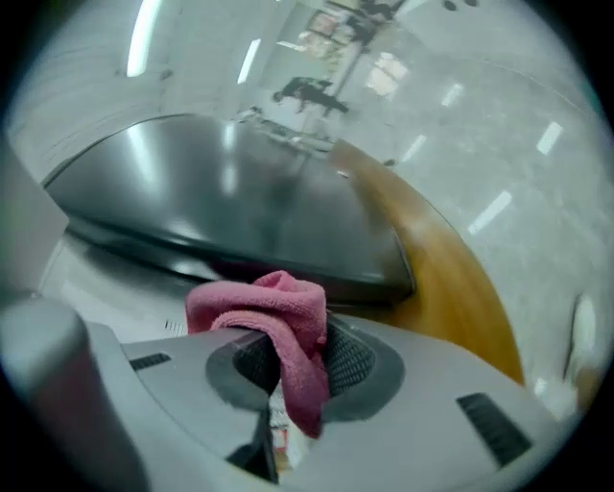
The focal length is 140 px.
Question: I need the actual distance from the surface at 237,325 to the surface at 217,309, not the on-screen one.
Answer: 21 mm

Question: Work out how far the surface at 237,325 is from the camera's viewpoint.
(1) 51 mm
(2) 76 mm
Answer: 2

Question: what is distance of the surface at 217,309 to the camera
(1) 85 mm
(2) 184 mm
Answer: 1

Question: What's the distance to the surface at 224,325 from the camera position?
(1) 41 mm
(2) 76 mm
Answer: 2

